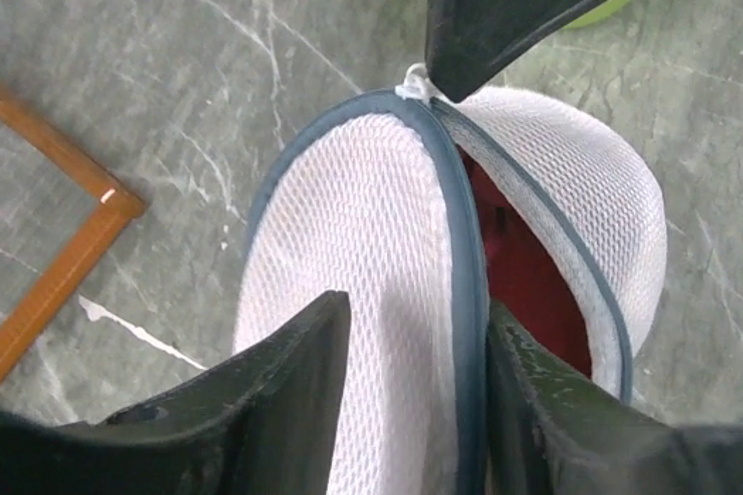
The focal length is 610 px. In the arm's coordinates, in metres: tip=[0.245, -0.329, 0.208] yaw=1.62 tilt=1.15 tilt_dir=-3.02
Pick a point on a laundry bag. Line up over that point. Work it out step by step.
Laundry bag: pixel (440, 204)
Spot straight below the gripper: (411, 305)
Offset right in the picture: about 0.008 m
Offset up in the picture: about 0.023 m
Picture right, in the arm's axes = (cos(yaw), sin(yaw)) = (cos(1.62), sin(1.62)) = (-0.049, 0.999)
Picture up, in the arm's axes = (-sin(yaw), cos(yaw)) = (-0.999, -0.049)
Move = offset right * picture right + offset up * picture up = 0.008 * (-0.049, 0.999) + 0.023 * (-0.999, -0.049) = (-0.023, 0.007) m
Goal = tip + move = (0.245, -0.329) + (-0.023, 0.007) = (0.222, -0.322) m
Distance to move = sqrt((-0.023)^2 + 0.007^2) = 0.024 m
Lined up to begin with (within 0.02 m)? 0.024 >= 0.02, so no
